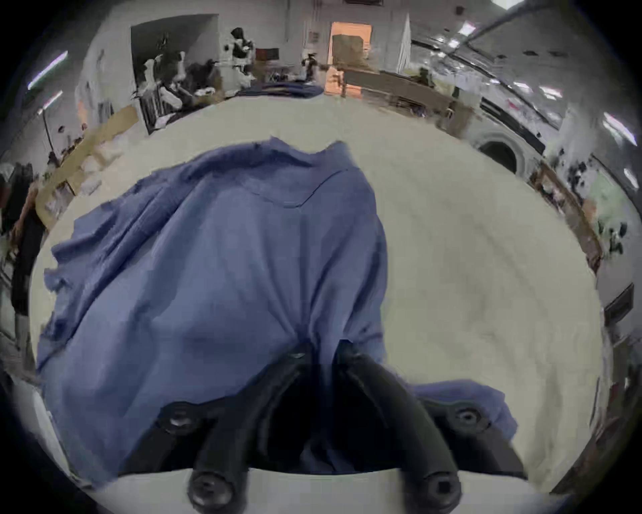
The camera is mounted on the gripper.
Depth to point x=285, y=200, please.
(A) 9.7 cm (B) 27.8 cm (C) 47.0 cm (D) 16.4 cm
D
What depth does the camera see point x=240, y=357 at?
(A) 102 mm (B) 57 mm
A
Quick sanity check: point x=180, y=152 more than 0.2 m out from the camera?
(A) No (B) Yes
B
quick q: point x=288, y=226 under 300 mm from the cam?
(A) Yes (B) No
A
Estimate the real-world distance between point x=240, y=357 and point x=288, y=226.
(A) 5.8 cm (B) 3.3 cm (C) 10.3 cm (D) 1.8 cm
C
